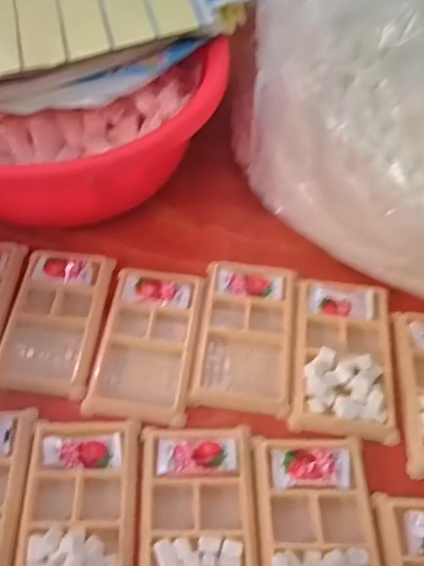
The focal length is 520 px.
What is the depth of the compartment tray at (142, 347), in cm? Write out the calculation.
Endpoints: (155, 271), (134, 419)
Actual size ≈ 12.5 cm
Size in pixels = √((155 − 134)² + (419 − 271)²) = 149 px
Distance from the camera = focal length × actual size ÷ size in pixels = 520 × 12.5 ÷ 149 = 43.6 cm
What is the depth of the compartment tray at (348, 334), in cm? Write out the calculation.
Endpoints: (341, 282), (341, 435)
Actual size ≈ 12.4 cm
Size in pixels = 435 − 282 = 153 px
Distance from the camera = focal length × actual size ÷ size in pixels = 520 × 12.4 ÷ 153 = 42.1 cm
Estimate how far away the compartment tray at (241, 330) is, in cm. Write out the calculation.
Endpoints: (260, 265), (239, 410)
Actual size ≈ 12.5 cm
Size in pixels = √((260 − 239)² + (410 − 265)²) = 147 px
Distance from the camera = focal length × actual size ÷ size in pixels = 520 × 12.5 ÷ 147 = 44.2 cm
